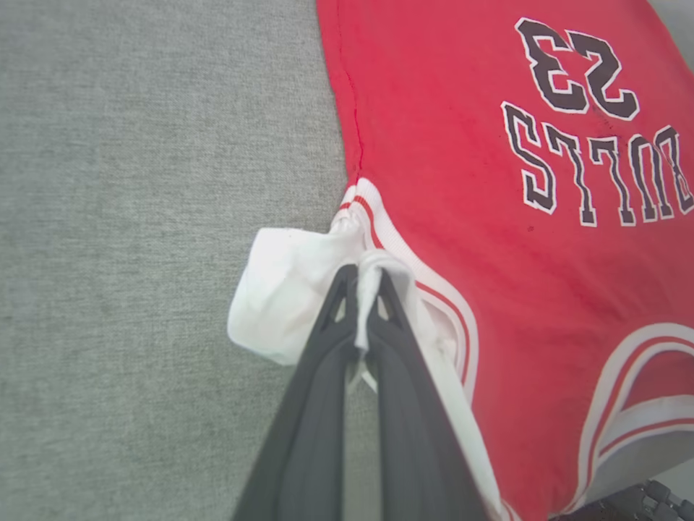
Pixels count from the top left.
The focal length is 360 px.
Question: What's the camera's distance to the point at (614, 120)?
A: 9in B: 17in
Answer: A: 9in

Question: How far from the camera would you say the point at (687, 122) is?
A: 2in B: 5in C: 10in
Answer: C: 10in

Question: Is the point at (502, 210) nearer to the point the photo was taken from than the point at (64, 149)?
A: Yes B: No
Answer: B: No

